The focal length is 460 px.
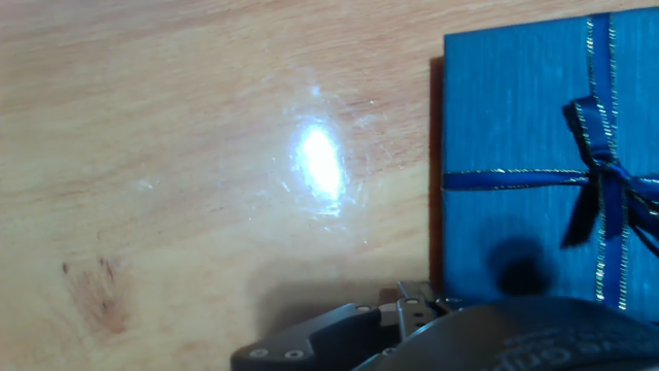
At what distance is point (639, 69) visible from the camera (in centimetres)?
20.8

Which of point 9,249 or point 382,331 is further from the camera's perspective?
point 9,249

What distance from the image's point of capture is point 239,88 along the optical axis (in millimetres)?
264

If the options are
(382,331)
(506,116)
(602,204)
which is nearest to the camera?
(382,331)

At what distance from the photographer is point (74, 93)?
257mm

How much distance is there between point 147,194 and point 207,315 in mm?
74

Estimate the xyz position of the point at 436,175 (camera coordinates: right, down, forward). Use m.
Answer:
(0.058, -0.007, 0.269)

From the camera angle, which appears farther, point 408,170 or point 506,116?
point 408,170

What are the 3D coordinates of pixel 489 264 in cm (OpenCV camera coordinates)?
(7.5, 3.7, 22.7)

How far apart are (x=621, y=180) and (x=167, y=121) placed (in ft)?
0.744

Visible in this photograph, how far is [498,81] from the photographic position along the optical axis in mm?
232

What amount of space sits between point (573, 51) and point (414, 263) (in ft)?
0.438

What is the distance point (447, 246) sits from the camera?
0.236m

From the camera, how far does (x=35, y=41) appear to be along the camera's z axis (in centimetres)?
25.8

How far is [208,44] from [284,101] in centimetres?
5.3

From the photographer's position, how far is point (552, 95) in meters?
0.222

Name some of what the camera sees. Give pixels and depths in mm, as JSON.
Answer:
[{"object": "ribbon bow", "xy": [603, 191], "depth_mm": 200}, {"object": "casing", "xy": [525, 155], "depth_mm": 224}]

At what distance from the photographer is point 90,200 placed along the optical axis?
0.831 ft
